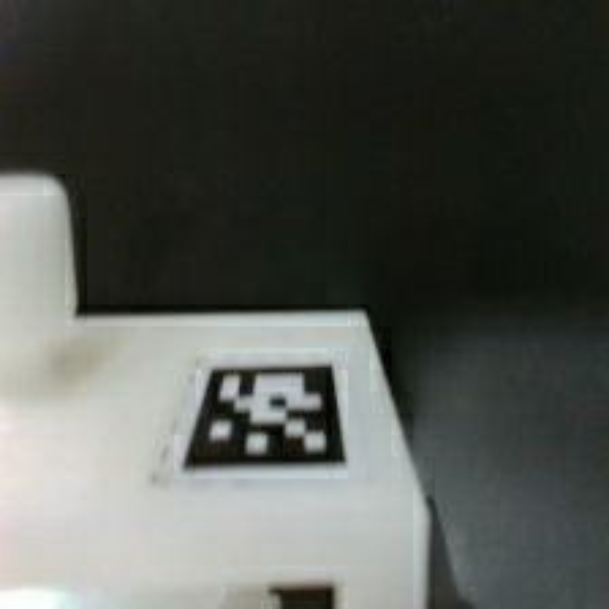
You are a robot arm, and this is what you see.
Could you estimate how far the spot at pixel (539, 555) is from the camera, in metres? The camera is 0.095 metres from the spot at pixel (539, 555).
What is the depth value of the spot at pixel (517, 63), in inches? It's roughly 3.1 inches from the lens.
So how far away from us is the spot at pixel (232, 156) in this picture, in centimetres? It's roughly 8.2 centimetres from the lens.
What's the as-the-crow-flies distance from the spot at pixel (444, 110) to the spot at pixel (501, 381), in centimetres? Somewhere around 3.4 centimetres.
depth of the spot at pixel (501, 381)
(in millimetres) The camera is 88 millimetres from the spot at pixel (501, 381).
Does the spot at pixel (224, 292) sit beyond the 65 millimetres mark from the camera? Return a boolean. true
